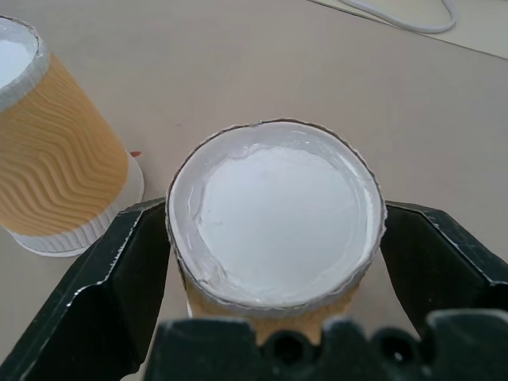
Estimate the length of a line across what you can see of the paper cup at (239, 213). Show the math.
Real span: about 5.1 cm
Edges: (169, 187), (370, 263)
Span in pixels = sqrt((370 - 169)^2 + (263 - 187)^2) = 215 px
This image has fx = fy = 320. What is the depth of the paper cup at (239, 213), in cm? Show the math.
Distance = focal length * real span / span in pixels = 320 * 5.1 / 215 = 7.6 cm
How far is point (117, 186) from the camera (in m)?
0.153
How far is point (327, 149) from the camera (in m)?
0.086
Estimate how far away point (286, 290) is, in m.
0.066
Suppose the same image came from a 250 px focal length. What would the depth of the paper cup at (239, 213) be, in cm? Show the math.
Distance = focal length * real span / span in pixels = 250 * 5.1 / 215 = 5.9 cm
